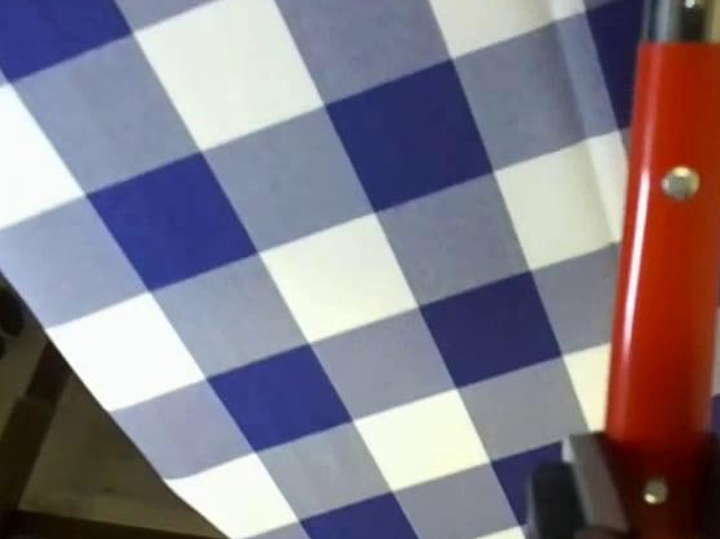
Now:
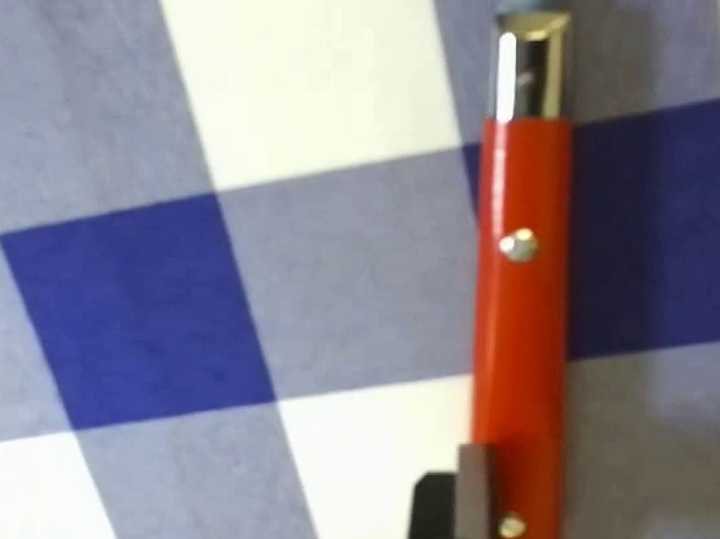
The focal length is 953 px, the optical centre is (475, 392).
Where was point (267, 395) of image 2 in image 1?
[123, 34]
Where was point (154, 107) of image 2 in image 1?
out of view
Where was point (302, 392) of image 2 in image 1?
[145, 28]
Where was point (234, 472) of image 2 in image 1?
[118, 94]
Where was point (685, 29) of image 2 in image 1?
out of view
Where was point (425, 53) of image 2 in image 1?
out of view
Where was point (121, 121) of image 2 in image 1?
out of view
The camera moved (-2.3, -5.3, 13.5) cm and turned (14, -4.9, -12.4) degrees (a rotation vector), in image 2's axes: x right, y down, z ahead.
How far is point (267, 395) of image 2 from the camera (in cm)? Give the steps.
Same point in image 1: (123, 34)
Lens distortion: small
With the camera's turn undone = (123, 34) rotated by (-14, 4.9, 12.4) degrees = (285, 234)
Parallax in y = 234 - 395 = -161 px
Pixels from centre = 234 - 392 = -158 px
Depth = (focal length * move down - pixels from centre * move ahead) / parallax = (953 * (-5.3) - (-158) * 13.5) / (-161) = (-5050.9 - (-2133)) / (-161) = -2917.9 / (-161) = 18.1 cm
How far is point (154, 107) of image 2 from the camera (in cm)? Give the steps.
Same point in image 1: out of view, so can't triangulate
Depth ~ 16.5 cm
